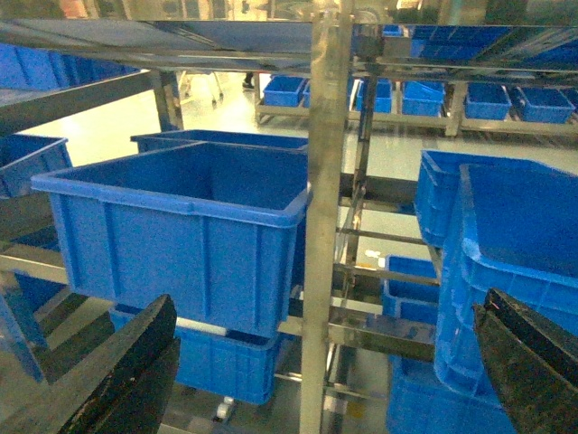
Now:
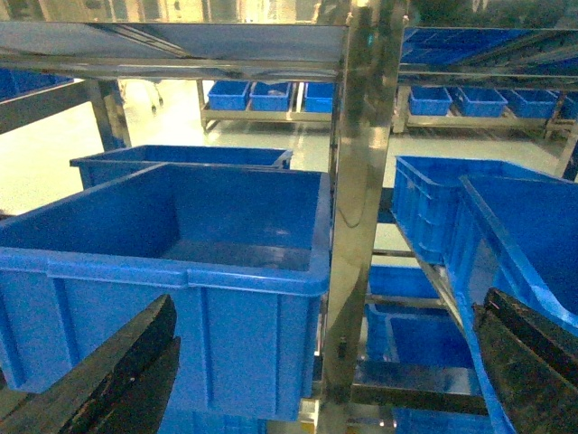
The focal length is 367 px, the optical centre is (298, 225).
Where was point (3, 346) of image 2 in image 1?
[68, 254]
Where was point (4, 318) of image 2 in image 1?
[69, 233]
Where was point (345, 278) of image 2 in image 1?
[317, 224]
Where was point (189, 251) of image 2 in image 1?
hidden
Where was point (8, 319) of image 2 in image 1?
[72, 234]
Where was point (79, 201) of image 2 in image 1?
[131, 160]
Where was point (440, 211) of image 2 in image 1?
[444, 197]
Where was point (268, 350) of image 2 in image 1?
[250, 271]
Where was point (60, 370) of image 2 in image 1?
[104, 277]
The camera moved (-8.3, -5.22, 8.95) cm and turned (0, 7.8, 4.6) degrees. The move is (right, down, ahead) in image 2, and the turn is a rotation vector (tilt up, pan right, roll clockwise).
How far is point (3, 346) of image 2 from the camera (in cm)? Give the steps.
In image 1: (68, 254)
Lens distortion: small
Without the rotation = (68, 254) rotated by (0, -7.8, -4.6) degrees = (-5, 279)
Disparity in y = 279 - 346 = -67 px
Pixels from centre = 279 - 225 = 54 px
Depth = (focal length * move down - pixels from centre * move ahead) / disparity = (367 * (-5.22) - 54 * 8.95) / (-67) = (-1915.74 - 483.3) / (-67) = -2399.04 / (-67) = 35.8 cm
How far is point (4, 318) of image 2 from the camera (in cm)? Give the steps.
In image 1: (69, 233)
Lens distortion: small
Without the rotation = (69, 233) rotated by (0, -7.8, -4.6) degrees = (-6, 256)
Disparity in y = 256 - 318 = -62 px
Pixels from centre = 256 - 225 = 31 px
Depth = (focal length * move down - pixels from centre * move ahead) / disparity = (367 * (-5.22) - 31 * 8.95) / (-62) = (-1915.74 - 277.45) / (-62) = -2193.19 / (-62) = 35.4 cm
